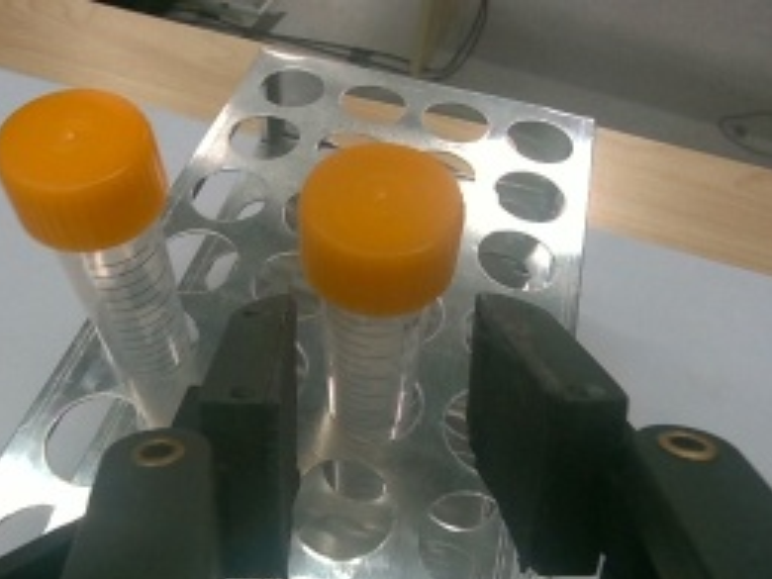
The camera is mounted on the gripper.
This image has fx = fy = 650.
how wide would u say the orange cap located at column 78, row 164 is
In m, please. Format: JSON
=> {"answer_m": 0.020}
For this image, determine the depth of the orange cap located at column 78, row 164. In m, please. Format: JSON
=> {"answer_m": 0.083}
